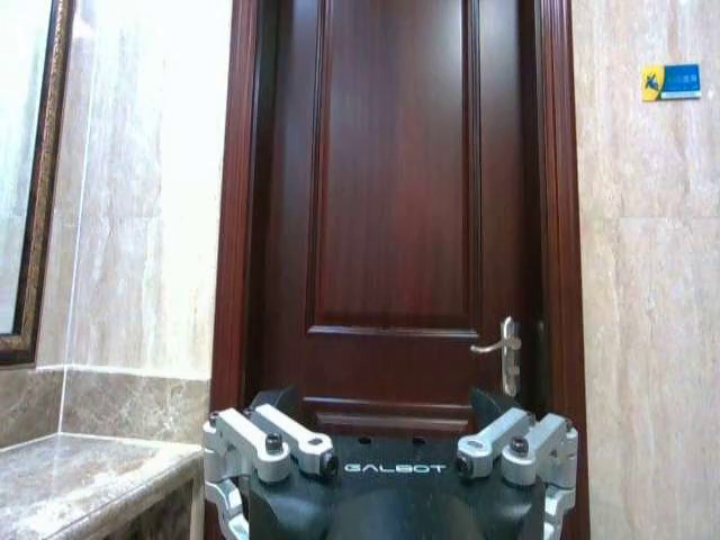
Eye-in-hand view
how much deeper in the frame is the spot at (599, 117) than the spot at (152, 487)
I need it in centimetres. A rough figure will do. Answer in JSON. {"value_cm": 20}
Depth of the spot at (633, 162) from the viewer (centimetres)? A rough figure will do. Answer in JSON. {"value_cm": 82}
Determine the distance from the spot at (633, 162) to the spot at (637, 381). I need it in centimetres. A rough figure will do. Answer in JSON. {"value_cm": 37}
Estimate, in the real 3D scene, the distance from the spot at (599, 117) to the spot at (669, 474). I need it in centimetres. A rough figure will do. Answer in JSON. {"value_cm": 59}
